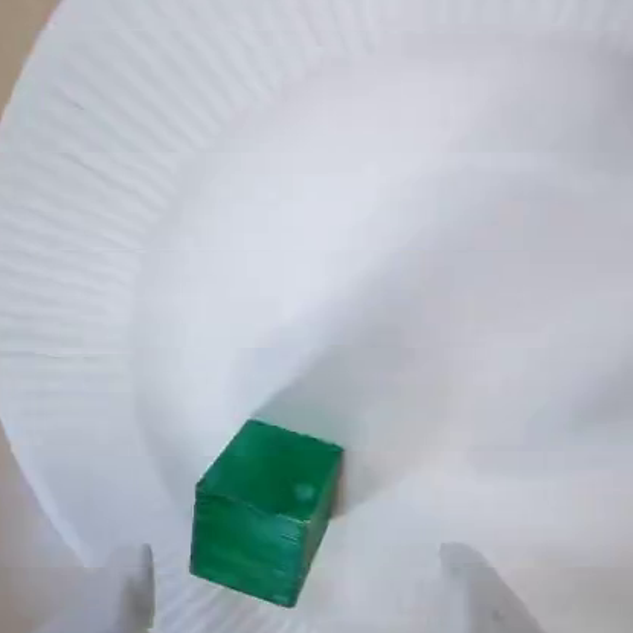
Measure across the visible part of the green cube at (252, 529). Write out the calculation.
True size ≈ 3.2 cm
Edges: (233, 589), (287, 428)
Size in pixels = √((287 − 233)² + (589 − 428)²) = 170 px
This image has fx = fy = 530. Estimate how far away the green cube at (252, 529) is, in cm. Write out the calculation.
Distance from the camera = focal length × true size ÷ size in pixels = 530 × 3.2 ÷ 170 = 10.0 cm
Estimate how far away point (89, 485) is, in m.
0.123
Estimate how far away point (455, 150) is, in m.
0.088
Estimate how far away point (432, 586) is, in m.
0.129
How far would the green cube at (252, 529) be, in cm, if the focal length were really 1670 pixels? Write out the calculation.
Distance from the camera = focal length × true size ÷ size in pixels = 1670 × 3.2 ÷ 170 = 31.4 cm
